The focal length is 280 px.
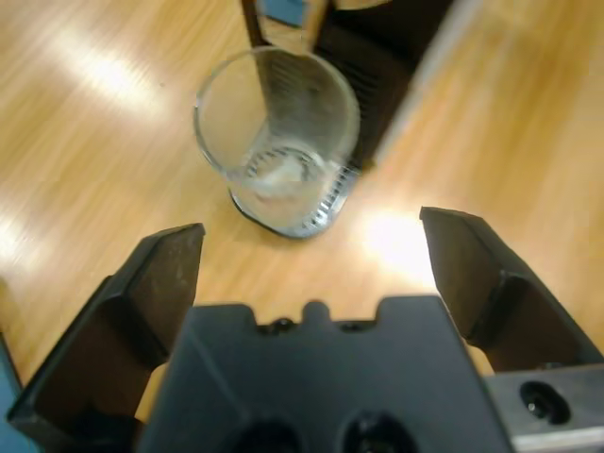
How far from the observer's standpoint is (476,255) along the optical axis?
8.2 centimetres

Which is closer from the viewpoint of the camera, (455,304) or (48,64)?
(455,304)

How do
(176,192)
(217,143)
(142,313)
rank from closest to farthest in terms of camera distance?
(142,313)
(217,143)
(176,192)

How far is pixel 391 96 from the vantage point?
139 millimetres

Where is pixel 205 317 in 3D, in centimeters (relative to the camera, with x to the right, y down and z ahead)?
(-2.2, 1.5, 5.8)

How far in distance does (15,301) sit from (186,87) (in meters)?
0.22

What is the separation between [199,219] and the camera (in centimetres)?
22.6

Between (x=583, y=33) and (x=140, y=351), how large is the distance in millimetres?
470

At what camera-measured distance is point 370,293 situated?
0.22 m

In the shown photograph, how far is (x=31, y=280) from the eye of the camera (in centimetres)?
21.2

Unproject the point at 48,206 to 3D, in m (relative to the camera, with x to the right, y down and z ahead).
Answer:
(-0.210, -0.031, 0.223)

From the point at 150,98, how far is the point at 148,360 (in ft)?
0.80

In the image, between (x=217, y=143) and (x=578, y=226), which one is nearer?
(x=217, y=143)

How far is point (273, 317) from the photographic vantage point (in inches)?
8.49

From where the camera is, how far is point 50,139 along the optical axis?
0.23 m

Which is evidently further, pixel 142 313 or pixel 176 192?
pixel 176 192

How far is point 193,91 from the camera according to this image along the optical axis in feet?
0.81

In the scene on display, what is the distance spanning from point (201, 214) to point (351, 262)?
127 millimetres

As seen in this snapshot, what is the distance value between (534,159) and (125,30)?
0.39 meters

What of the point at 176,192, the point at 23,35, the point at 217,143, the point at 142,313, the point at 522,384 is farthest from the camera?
the point at 23,35

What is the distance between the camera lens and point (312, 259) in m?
0.23

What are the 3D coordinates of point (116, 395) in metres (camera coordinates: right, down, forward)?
(-0.050, 0.039, 0.072)

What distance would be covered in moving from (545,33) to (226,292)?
1.318 feet
